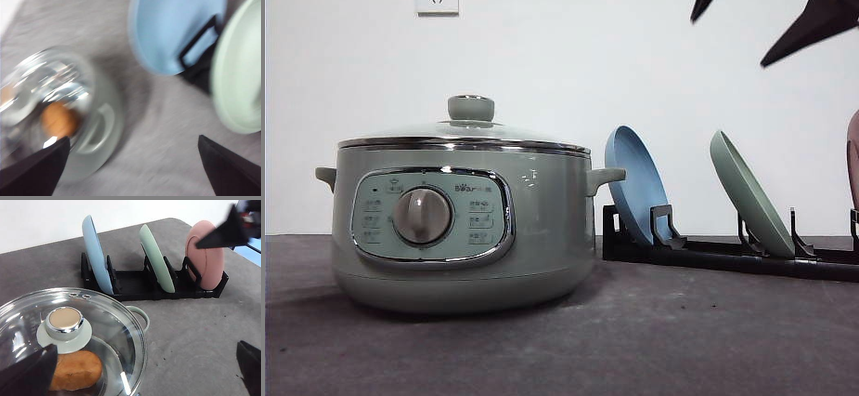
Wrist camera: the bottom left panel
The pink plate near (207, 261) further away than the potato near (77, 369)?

yes

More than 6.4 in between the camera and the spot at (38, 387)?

no

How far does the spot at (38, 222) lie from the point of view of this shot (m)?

0.764 m

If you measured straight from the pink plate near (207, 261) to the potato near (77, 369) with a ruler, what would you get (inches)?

16.7 in

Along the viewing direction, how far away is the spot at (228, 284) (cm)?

79.8 cm

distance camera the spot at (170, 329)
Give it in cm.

60.6 cm

